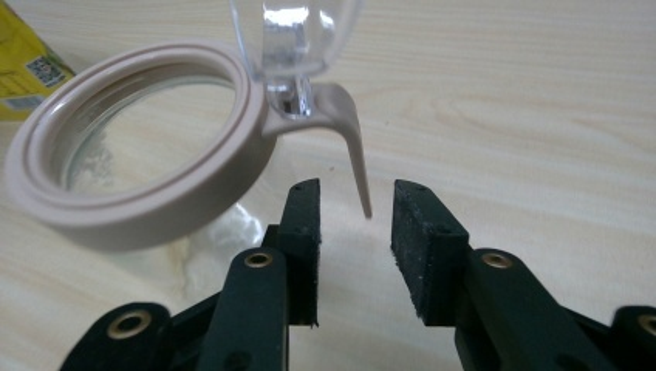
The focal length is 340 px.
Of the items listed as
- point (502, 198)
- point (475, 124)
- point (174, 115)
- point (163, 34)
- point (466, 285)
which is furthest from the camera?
point (163, 34)

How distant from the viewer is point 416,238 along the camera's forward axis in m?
0.080

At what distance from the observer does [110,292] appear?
171 millimetres

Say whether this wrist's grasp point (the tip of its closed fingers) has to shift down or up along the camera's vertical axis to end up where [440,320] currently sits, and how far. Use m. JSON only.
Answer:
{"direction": "down", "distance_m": 0.025}

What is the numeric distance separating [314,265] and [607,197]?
0.170m

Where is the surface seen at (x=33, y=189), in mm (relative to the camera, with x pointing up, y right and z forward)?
(-1, -77, 88)

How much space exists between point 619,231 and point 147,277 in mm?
232

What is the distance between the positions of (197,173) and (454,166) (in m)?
0.149

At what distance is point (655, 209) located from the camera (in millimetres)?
161

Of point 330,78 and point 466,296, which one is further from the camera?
point 330,78

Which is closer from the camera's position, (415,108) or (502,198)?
(502,198)

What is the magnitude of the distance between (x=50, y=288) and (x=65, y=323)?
0.026 m

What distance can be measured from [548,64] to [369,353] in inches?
8.73

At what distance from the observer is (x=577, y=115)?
0.656ft

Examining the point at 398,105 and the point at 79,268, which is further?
the point at 398,105

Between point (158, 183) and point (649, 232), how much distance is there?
0.673 ft

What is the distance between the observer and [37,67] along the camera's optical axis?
8.83 inches

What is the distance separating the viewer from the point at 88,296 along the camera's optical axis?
0.561 feet

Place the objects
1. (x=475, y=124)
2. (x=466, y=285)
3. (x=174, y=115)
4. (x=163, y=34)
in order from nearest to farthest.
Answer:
(x=466, y=285) → (x=475, y=124) → (x=174, y=115) → (x=163, y=34)

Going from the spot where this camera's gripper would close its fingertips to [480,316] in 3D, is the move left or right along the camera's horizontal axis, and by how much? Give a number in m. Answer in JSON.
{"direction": "right", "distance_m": 0.019}

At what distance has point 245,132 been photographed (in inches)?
3.60

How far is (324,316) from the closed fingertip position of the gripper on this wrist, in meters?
0.067

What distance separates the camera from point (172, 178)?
0.273 feet

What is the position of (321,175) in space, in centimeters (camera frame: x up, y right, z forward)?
(0.6, -0.4, 19.8)

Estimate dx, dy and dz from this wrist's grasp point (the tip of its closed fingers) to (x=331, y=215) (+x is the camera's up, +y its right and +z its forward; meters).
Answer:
(-0.010, -0.006, 0.069)

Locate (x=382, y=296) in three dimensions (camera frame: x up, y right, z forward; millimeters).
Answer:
(-51, 25, 154)

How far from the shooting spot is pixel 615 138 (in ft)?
0.614
